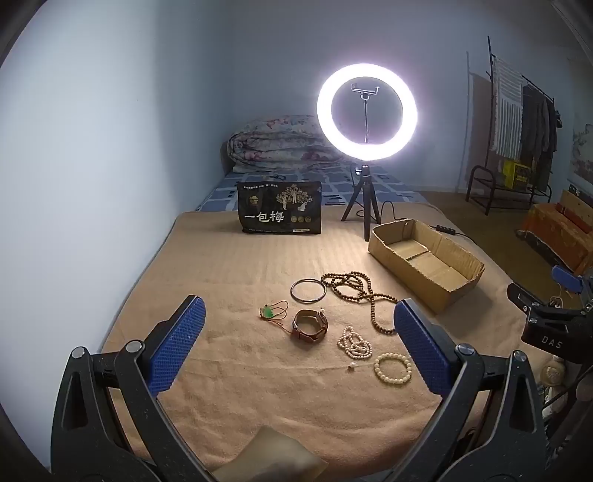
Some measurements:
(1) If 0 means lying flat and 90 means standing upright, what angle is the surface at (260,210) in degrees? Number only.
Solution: 77
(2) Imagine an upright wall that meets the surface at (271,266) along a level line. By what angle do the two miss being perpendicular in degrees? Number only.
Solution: 0
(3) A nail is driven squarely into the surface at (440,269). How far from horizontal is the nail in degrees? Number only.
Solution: 86
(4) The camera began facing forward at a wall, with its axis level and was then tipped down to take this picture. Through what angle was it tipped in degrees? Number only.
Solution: 32
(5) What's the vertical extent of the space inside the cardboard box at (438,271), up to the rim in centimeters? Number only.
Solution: 6
